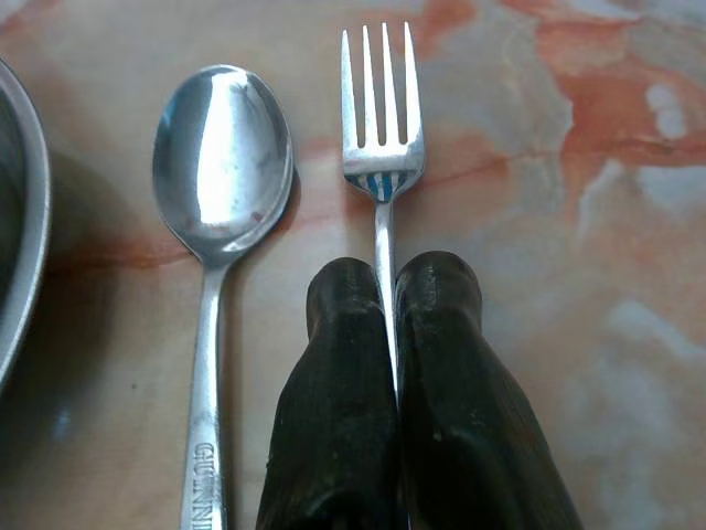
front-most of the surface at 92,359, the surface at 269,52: The surface at 92,359
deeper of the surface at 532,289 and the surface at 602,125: The surface at 602,125
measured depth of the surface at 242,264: 0.117m
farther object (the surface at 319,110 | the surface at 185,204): The surface at 319,110
